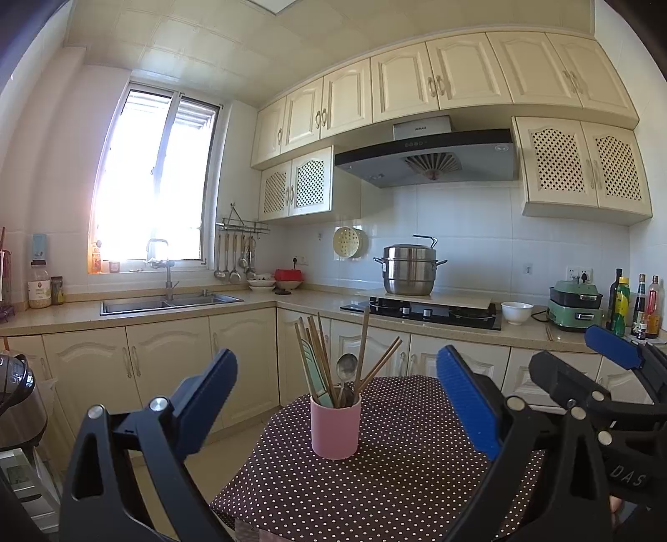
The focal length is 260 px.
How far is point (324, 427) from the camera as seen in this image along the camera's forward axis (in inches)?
13.03

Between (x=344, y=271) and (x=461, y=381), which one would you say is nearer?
(x=461, y=381)

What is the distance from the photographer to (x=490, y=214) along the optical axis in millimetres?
1257

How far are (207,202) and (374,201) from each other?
121.8 cm

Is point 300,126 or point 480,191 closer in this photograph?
point 480,191

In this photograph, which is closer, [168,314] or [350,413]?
[350,413]

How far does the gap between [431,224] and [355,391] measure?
4.434 feet

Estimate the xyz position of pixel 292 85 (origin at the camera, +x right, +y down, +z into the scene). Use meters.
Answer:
(-0.331, -1.553, 1.612)

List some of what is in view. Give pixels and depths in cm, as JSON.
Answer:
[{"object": "pink cup", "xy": [335, 429], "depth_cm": 32.9}, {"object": "dotted tabletop", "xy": [396, 479], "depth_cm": 27.7}, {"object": "metal spoon", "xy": [347, 367], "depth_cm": 40.5}]

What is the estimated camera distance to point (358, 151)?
1209 millimetres

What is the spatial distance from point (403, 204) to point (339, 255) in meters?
0.571

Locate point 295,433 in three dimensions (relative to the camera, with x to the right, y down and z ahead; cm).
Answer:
(-6.8, 27.5, 39.0)

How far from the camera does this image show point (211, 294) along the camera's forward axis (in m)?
1.521

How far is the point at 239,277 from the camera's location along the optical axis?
1.771 meters

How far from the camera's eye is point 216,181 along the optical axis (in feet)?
5.503

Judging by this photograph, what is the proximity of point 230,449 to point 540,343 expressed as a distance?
153.1 cm

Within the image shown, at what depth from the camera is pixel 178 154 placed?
4.847 feet

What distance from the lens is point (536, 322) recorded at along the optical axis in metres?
0.874
